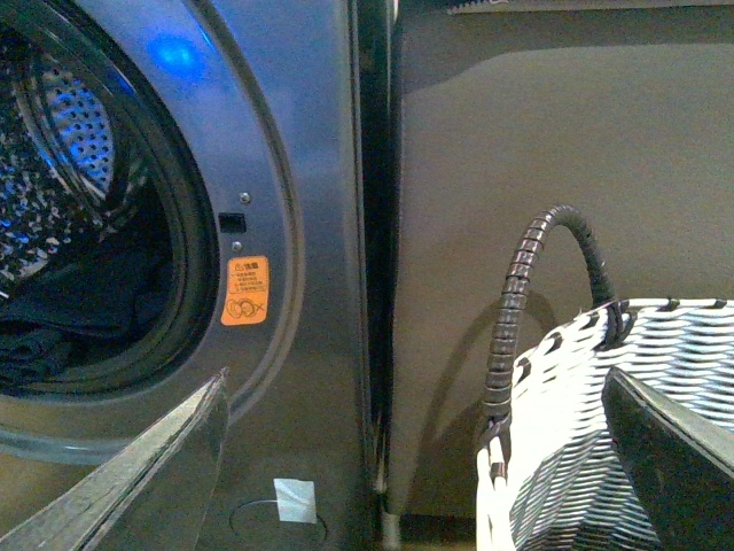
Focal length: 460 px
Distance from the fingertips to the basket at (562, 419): 262 millimetres.
